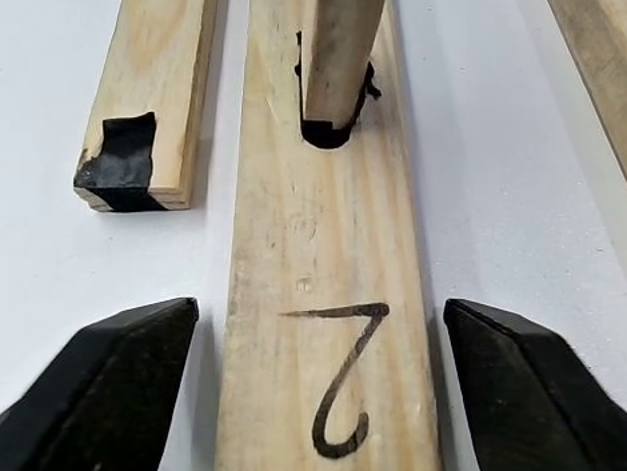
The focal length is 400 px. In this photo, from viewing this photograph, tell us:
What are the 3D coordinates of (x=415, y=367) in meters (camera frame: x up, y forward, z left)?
(-0.027, 0.078, -0.021)

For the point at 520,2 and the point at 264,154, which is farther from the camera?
the point at 520,2

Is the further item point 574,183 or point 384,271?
point 574,183

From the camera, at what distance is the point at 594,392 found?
0.056 m

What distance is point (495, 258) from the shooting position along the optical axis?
0.110 meters

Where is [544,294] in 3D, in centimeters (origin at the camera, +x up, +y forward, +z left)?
(-1.6, 10.4, -6.2)

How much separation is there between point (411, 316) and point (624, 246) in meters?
0.072

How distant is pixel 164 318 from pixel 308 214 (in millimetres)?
37

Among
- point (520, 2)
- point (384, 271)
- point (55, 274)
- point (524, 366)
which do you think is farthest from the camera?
point (520, 2)

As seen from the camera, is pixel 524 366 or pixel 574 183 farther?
pixel 574 183

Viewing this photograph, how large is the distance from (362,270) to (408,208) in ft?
0.061

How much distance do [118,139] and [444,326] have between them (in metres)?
0.098

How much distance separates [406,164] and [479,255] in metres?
0.035

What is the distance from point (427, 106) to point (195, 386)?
0.354ft

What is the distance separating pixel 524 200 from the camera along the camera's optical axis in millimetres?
117

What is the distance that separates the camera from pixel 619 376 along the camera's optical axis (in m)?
0.095

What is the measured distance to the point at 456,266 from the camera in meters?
0.109

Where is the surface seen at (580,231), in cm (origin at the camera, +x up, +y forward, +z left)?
(0.1, 11.2, -7.5)

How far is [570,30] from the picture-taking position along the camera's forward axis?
0.463 ft

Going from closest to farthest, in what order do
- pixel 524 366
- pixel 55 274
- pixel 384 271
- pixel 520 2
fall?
pixel 524 366
pixel 384 271
pixel 55 274
pixel 520 2

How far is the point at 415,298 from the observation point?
8.5 centimetres

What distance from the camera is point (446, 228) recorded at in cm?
11.4

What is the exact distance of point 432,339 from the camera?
3.69 inches
